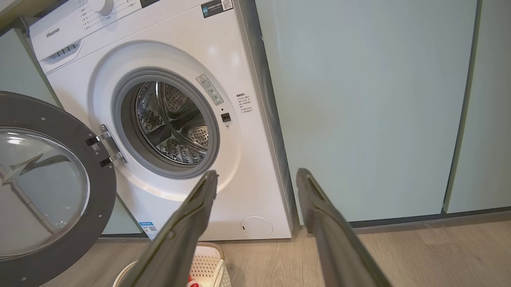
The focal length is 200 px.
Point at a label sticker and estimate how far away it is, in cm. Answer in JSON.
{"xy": [203, 80], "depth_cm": 48.5}
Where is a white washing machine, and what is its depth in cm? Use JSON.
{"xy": [155, 65], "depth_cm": 48.4}
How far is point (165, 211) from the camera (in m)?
0.708
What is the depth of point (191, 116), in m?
0.845
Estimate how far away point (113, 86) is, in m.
0.534
